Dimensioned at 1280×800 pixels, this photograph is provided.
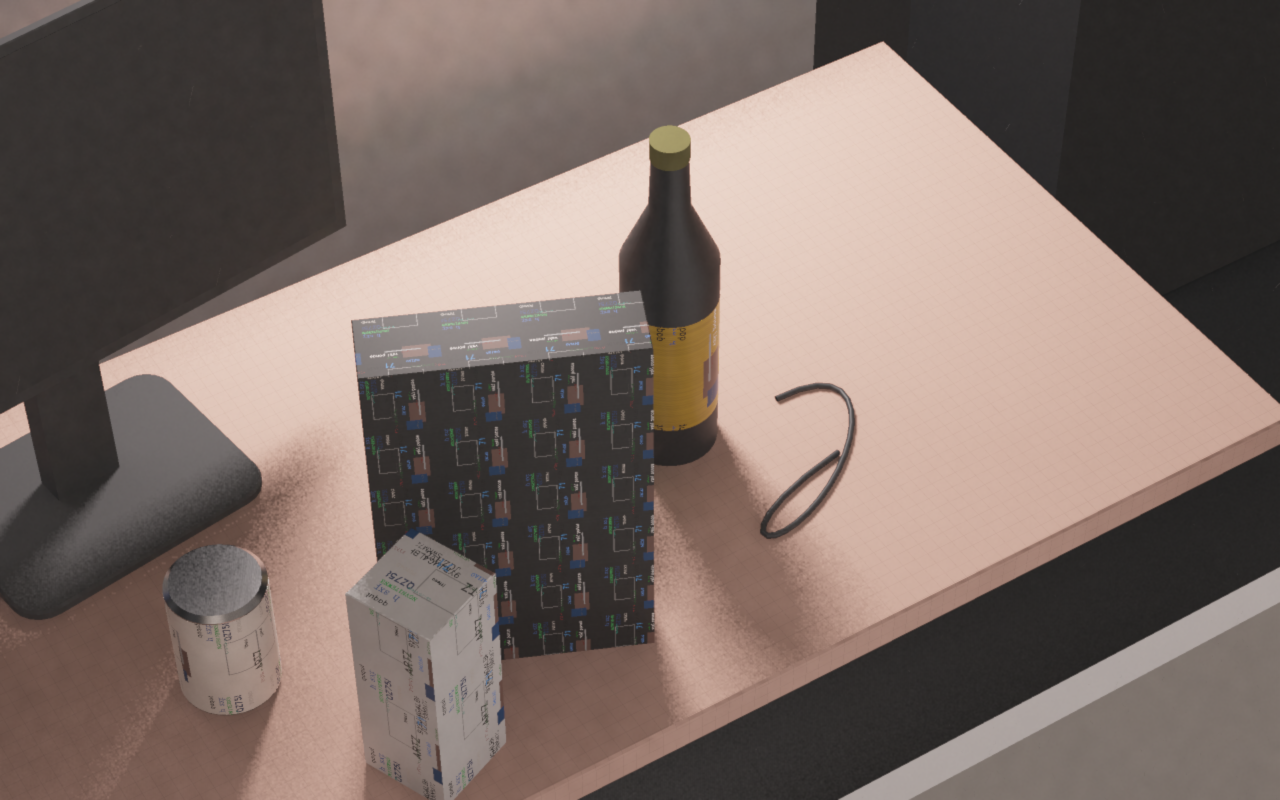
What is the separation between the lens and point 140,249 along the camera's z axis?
208.9 cm

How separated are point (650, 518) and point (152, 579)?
404 mm

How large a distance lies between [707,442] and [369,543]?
0.901ft

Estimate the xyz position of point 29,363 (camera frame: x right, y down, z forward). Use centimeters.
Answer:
(-44.2, -2.6, 207.8)

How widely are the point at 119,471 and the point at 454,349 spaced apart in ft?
1.445

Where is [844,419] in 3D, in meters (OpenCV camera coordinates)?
(0.162, 0.015, 2.269)

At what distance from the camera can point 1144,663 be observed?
5.249 ft

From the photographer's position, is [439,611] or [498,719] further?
[498,719]

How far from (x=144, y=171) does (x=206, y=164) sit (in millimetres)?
55

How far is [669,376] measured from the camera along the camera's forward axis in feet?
7.098

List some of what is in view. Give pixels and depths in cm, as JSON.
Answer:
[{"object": "can", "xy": [222, 629], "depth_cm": 199.3}]

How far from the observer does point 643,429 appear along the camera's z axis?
194.6cm

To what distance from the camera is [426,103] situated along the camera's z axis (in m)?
2.509

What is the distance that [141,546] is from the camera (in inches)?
85.28

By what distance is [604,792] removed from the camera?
2.983 m

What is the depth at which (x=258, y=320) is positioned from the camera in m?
2.351

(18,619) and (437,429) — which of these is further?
(18,619)

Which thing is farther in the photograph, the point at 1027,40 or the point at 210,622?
the point at 1027,40
